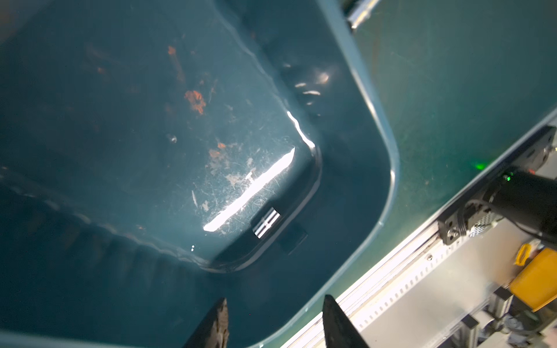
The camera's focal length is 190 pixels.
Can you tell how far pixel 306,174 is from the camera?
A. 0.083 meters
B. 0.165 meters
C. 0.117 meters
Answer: B
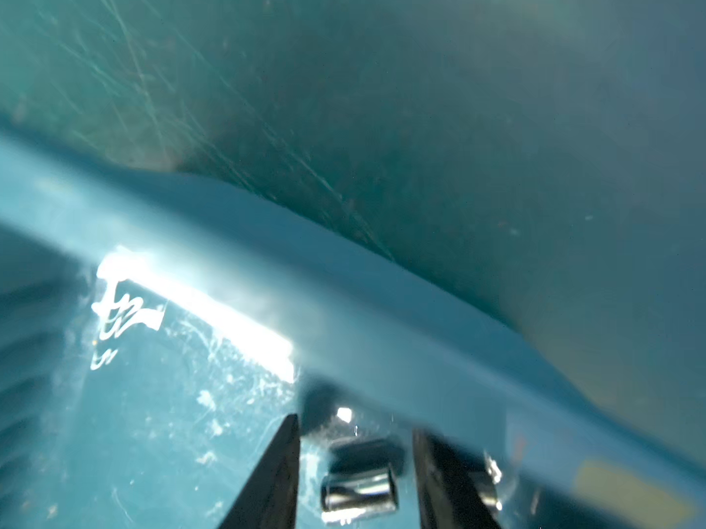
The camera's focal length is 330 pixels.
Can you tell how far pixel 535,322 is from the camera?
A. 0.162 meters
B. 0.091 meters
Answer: B
